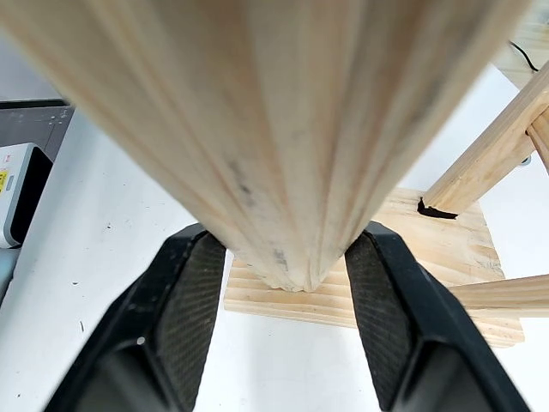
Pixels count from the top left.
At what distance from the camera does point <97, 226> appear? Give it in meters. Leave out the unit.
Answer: 0.247
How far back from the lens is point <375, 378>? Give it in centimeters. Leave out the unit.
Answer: 7.0
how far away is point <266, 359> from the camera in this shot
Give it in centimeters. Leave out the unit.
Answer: 19.2
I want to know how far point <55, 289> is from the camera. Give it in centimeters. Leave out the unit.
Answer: 21.5
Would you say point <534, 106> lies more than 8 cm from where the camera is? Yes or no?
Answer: yes
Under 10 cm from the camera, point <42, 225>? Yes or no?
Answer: no
